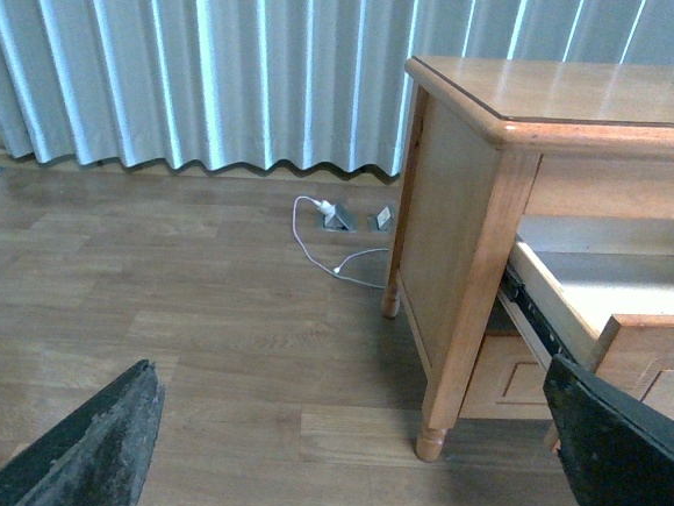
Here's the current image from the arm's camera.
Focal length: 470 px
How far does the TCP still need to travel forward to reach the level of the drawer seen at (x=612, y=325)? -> 188 mm
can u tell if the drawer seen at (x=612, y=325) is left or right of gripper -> Right
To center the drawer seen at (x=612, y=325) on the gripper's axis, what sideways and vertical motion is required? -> 210 mm right; 116 mm down
